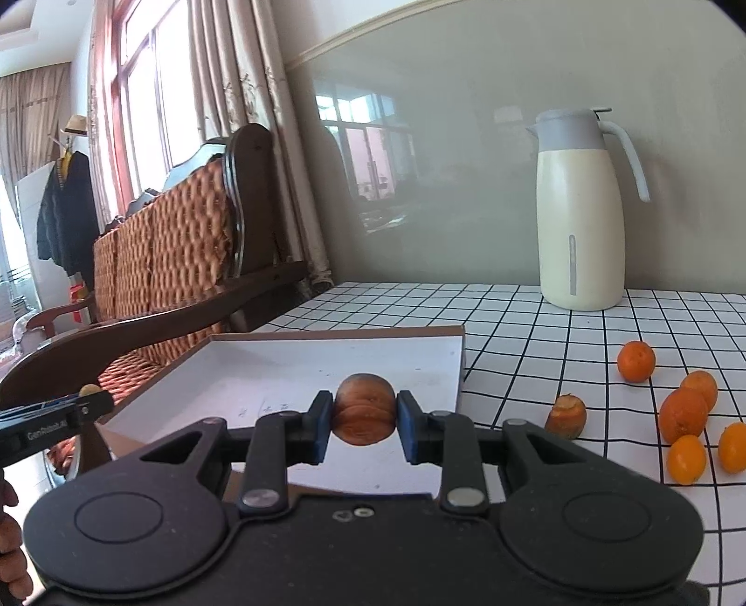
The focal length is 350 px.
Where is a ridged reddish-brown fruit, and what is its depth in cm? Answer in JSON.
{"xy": [365, 414], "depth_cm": 12.1}
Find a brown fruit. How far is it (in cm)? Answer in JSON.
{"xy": [566, 414], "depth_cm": 21.6}
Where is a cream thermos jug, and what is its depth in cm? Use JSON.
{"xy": [581, 210], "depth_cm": 36.3}
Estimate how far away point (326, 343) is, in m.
0.38
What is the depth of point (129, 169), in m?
1.53
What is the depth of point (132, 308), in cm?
108.4
